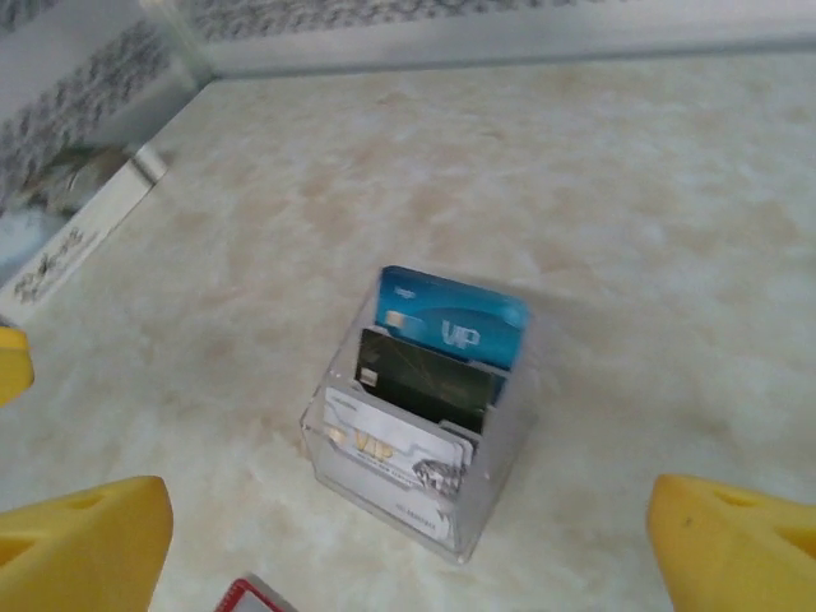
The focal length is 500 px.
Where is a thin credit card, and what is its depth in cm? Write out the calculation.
Pixel: (429, 383)
Endpoints: (410, 411), (433, 351)
Size in pixels = √((433 - 410)² + (411 - 351)²) = 64 px
True size ≈ 3.5 cm
Depth = focal length × true size / size in pixels = 500 × 3.5 / 64 = 27.3 cm
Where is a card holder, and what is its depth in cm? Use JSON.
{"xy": [446, 523], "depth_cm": 24.8}
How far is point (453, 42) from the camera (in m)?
0.566
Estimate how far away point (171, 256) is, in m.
0.501
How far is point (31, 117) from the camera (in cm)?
63.1
